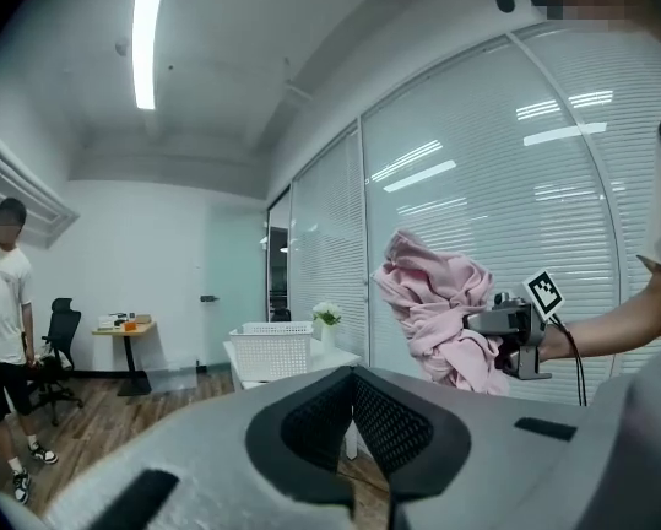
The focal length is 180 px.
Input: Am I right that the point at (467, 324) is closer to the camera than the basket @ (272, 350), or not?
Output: yes
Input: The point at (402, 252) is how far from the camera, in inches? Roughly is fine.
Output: Roughly 10 in.
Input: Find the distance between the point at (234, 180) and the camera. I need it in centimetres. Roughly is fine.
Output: Close to 263 cm.
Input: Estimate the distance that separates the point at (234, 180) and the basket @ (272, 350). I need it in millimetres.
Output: The distance is about 2824 mm.
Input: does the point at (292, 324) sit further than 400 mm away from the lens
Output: yes
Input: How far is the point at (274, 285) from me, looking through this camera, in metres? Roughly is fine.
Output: Around 2.76 m.
